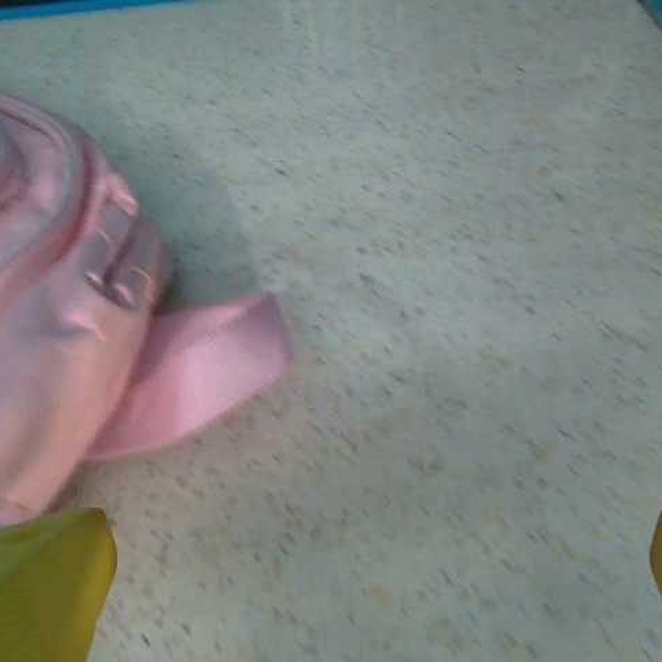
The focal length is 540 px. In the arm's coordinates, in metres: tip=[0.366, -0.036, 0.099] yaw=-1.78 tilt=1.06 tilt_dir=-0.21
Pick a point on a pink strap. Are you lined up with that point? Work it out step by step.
Pink strap: pixel (199, 373)
Going straight down, the gripper lands at: (383, 609)
Error right in the picture ~ -0.061 m
Error up in the picture ~ 0.069 m
Picture right, in the arm's axes = (cos(yaw), sin(yaw)) = (cos(-1.78), sin(-1.78)) = (-0.208, -0.978)
Picture up, in the arm's axes = (-sin(yaw), cos(yaw)) = (0.978, -0.208)
Move = error right * picture right + error up * picture up = -0.061 * (-0.208, -0.978) + 0.069 * (0.978, -0.208) = (0.080, 0.045) m
New position = tip + move = (0.366, -0.036) + (0.080, 0.045) = (0.446, 0.009) m
Distance to move = sqrt(0.080**2 + 0.045**2) = 0.092 m
Lined up (within 0.02 m)? 0.092 >= 0.02, so no
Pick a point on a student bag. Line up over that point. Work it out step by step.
Student bag: pixel (26, 317)
Going straight down, the gripper lands at: (383, 609)
Error right in the picture ~ -0.104 m
Error up in the picture ~ 0.070 m
Picture right, in the arm's axes = (cos(yaw), sin(yaw)) = (cos(-1.78), sin(-1.78)) = (-0.208, -0.978)
Picture up, in the arm's axes = (-sin(yaw), cos(yaw)) = (0.978, -0.208)
Move = error right * picture right + error up * picture up = -0.104 * (-0.208, -0.978) + 0.070 * (0.978, -0.208) = (0.090, 0.087) m
New position = tip + move = (0.366, -0.036) + (0.090, 0.087) = (0.456, 0.051) m
Distance to move = sqrt(0.090**2 + 0.087**2) = 0.125 m
Lined up before the move (within 0.02 m)? 0.125 >= 0.02, so no
